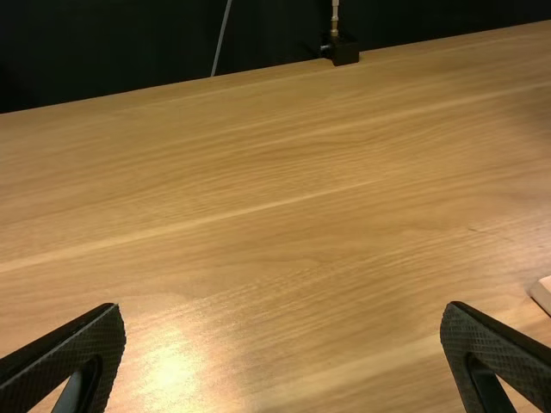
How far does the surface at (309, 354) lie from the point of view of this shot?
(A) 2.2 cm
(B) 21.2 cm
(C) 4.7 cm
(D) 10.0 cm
(B) 21.2 cm
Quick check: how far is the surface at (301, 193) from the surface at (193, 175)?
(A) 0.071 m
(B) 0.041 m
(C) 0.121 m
(C) 0.121 m
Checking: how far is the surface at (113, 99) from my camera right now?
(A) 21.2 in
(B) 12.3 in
(A) 21.2 in
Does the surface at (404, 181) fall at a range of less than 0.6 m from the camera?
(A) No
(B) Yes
(B) Yes
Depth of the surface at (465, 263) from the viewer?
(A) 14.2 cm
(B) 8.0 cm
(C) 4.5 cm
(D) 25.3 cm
(D) 25.3 cm
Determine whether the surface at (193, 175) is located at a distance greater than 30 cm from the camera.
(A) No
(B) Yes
(B) Yes
